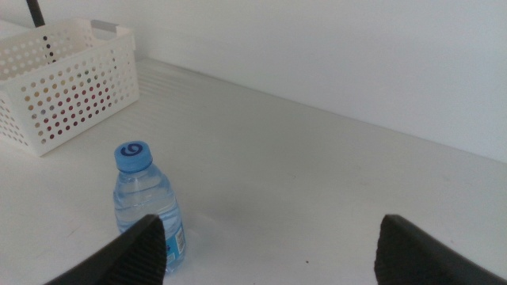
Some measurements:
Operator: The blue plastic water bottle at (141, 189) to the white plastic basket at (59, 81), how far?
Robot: 0.333 m
